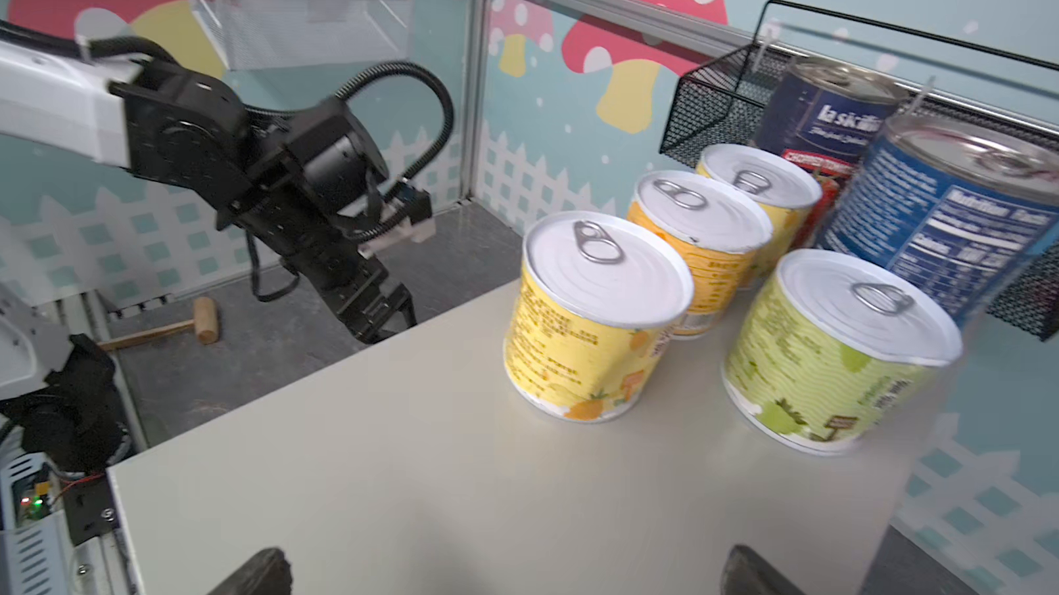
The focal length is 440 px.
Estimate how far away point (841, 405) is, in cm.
19.3
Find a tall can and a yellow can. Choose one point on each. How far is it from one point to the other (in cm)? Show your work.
Tall can: at (960, 201), depth ≈ 19.1 cm
Yellow can: at (605, 280), depth ≈ 18.7 cm
Gap across the image ≈ 15.9 cm
Depth gap = 19.1 - 18.7 = 0.4 cm
Total distance = sqrt(gap across the image^2 + depth gap^2) = sqrt(15.9^2 + 0.4^2) = 15.9 cm
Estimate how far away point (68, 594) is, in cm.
42.5
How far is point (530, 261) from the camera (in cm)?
18.9
